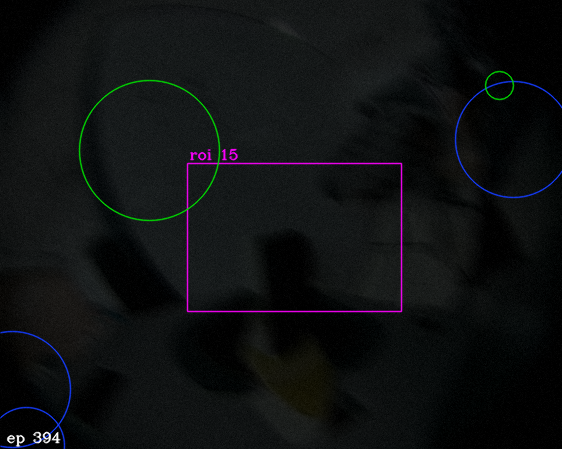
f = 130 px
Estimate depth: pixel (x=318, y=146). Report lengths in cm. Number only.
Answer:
21.8
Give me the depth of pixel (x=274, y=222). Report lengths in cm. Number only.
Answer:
15.2
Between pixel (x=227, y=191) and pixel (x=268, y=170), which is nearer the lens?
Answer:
pixel (x=227, y=191)
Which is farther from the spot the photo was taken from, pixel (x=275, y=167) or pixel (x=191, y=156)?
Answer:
pixel (x=275, y=167)
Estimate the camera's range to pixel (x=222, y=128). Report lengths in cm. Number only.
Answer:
12.1
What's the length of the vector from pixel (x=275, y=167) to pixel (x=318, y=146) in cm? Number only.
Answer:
11.9
